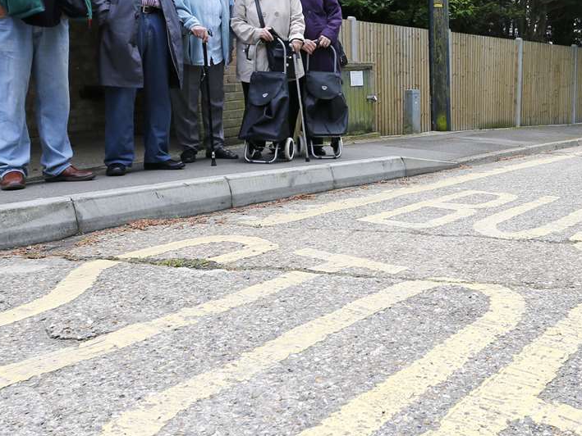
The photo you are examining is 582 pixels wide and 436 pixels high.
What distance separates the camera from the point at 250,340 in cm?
242

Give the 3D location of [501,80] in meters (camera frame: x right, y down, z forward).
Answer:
(4.94, -3.21, 14.95)

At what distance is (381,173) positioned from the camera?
655 cm

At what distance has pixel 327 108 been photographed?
640 cm

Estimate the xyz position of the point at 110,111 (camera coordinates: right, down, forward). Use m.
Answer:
(-1.40, -0.85, 5.59)

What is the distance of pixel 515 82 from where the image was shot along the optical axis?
15601 millimetres

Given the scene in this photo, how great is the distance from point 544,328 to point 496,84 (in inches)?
524

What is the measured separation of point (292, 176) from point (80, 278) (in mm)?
2655

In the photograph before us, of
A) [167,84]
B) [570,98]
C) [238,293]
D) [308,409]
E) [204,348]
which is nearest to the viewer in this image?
[308,409]

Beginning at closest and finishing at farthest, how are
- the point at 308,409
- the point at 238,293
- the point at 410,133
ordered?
the point at 308,409
the point at 238,293
the point at 410,133

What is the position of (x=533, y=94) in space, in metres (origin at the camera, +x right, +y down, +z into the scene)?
(6.35, -3.23, 16.58)

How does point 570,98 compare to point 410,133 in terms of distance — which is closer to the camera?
point 410,133

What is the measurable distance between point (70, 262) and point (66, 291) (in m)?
0.54

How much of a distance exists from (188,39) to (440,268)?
358 centimetres

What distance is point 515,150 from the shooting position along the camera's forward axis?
9.23 metres

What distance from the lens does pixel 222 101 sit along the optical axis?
6.69 metres

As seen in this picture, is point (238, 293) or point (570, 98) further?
point (570, 98)

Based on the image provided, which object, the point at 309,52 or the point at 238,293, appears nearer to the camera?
the point at 238,293

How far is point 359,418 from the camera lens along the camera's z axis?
1.84 metres

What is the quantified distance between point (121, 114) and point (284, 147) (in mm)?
1622

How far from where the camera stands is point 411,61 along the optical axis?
38.6 ft

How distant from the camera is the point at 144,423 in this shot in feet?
6.13

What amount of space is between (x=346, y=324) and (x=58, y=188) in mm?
3025
